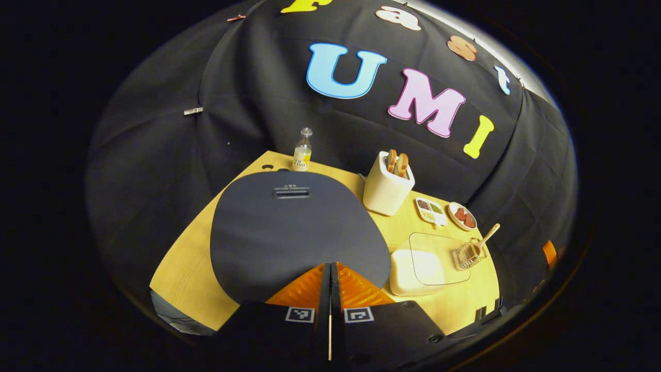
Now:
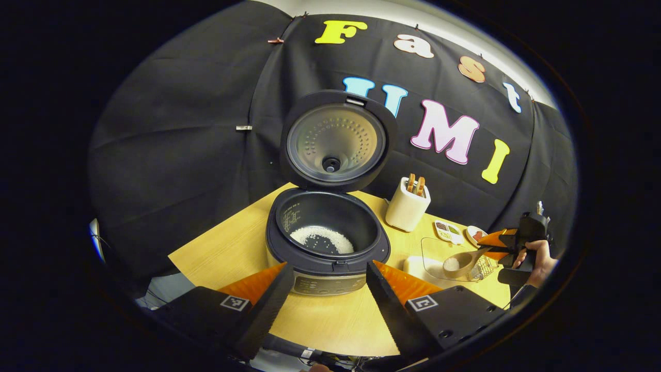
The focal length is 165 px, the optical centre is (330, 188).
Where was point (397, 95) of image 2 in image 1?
[374, 62]
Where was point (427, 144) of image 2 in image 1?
[407, 115]
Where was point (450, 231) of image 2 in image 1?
[432, 210]
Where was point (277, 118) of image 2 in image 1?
[231, 93]
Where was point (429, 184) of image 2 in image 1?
[410, 159]
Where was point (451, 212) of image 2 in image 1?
[430, 185]
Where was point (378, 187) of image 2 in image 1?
[350, 159]
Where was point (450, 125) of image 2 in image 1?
[434, 96]
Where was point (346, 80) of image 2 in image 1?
[313, 47]
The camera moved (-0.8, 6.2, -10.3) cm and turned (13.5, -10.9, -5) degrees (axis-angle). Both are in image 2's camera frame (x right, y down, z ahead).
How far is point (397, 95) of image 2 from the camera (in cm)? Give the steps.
In image 1: (374, 62)
Lens distortion: too large to triangulate
Depth ≈ 65.6 cm
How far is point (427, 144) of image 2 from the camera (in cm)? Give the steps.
In image 1: (407, 115)
Lens distortion: too large to triangulate
Depth ≈ 69.1 cm
